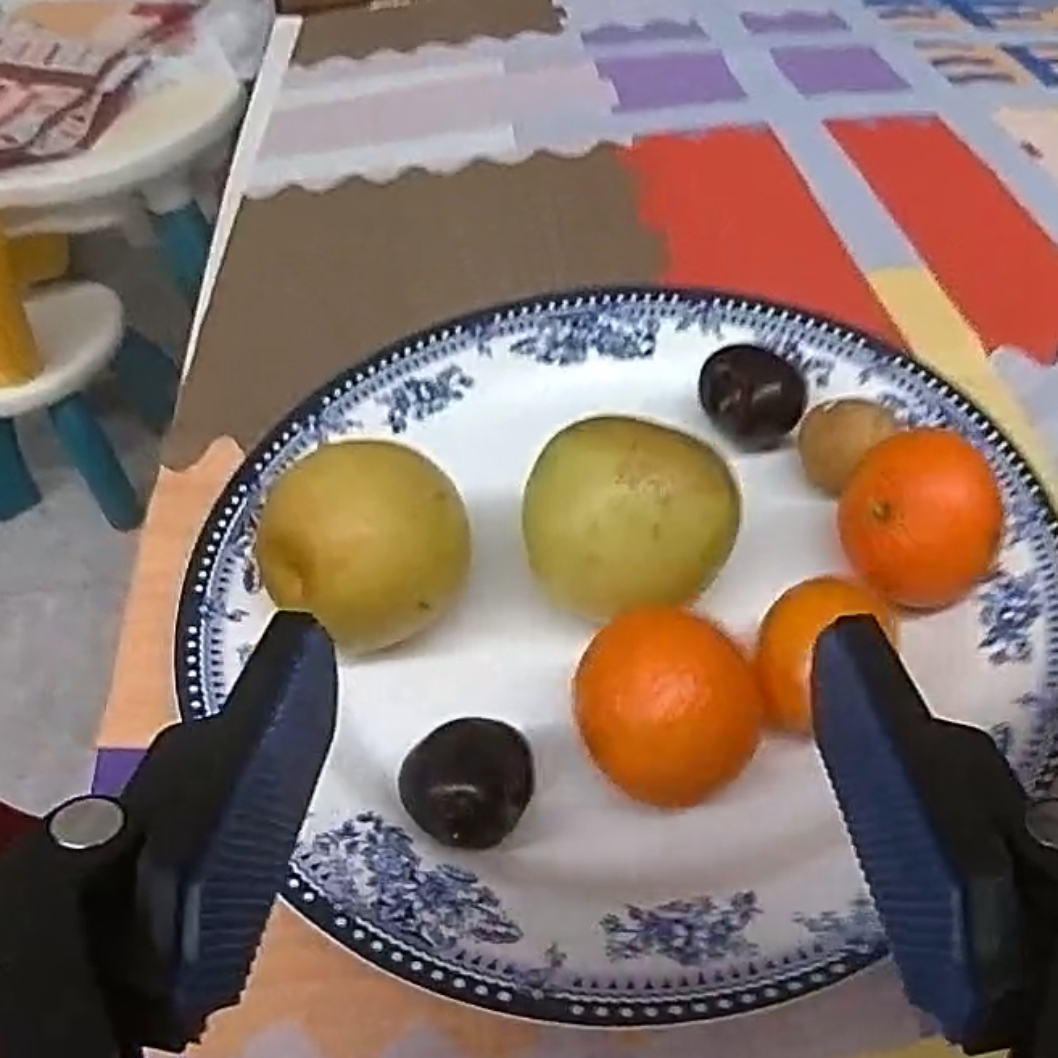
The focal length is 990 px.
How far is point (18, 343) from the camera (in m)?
1.069
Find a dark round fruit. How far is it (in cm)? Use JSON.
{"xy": [464, 780], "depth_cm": 17.8}
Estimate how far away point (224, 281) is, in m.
0.363
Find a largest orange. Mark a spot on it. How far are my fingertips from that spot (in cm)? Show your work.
Where the fingertips would meet: pixel (572, 640), depth ≈ 13.1 cm
Largest orange: pixel (669, 699), depth ≈ 17.6 cm
Ahead = object depth - fingertip depth = 17.6 - 13.1 = 4.5 cm
Right of the fingertips ≈ 1.8 cm
Down from the fingertips ≈ 2.4 cm
Distance = √(ahead² + right² + down²) = √(4.5² + 1.8² + 2.4²) = 5.4 cm
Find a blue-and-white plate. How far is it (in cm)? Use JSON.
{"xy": [615, 910], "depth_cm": 16.9}
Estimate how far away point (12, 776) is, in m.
0.964
